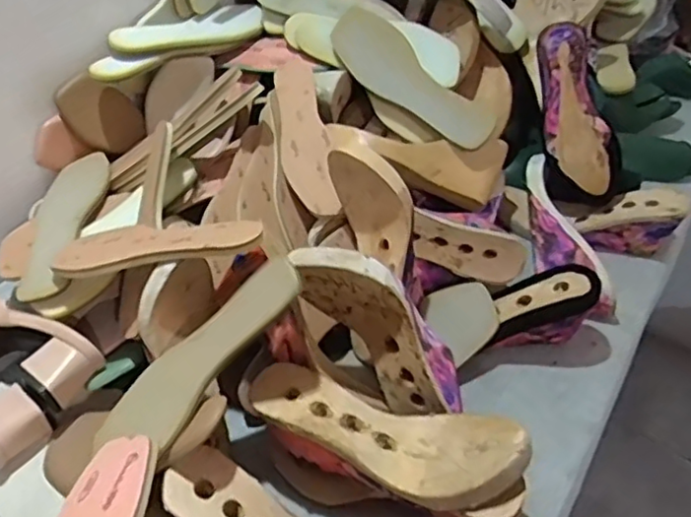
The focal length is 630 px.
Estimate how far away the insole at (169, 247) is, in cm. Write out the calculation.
Edge pixels: (54, 260), (262, 227)
Actual span ≈ 20.5 cm
Span in pixels = √((262 − 54)² + (260 − 227)²) = 211 px
Depth = focal length × actual span / span in pixels = 630 × 20.5 / 211 = 61.2 cm
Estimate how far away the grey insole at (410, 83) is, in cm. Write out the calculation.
Edge pixels: (333, 31), (494, 129)
Actual span ≈ 24.2 cm
Span in pixels = √((494 − 333)² + (129 − 31)²) = 188 px
Depth = focal length × actual span / span in pixels = 630 × 24.2 / 188 = 81.1 cm
